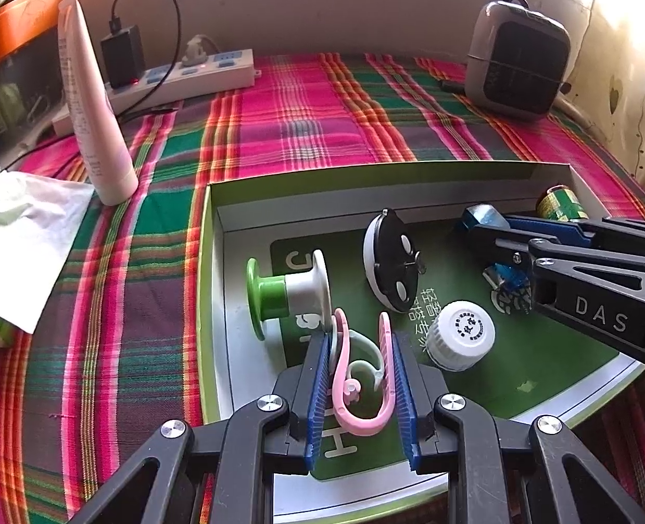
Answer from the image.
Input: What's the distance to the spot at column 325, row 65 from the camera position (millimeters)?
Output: It's about 349 mm away.
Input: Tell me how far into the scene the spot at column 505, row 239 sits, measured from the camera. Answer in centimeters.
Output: Roughly 13.8 cm from the viewpoint.
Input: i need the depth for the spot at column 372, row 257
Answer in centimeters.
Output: Its depth is about 12.6 cm.
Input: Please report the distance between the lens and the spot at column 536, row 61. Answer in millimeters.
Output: I'd estimate 234 mm.
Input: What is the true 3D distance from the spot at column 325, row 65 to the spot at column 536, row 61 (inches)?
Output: Roughly 10.0 in in a straight line.
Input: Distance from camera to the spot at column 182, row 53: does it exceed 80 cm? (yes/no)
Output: No
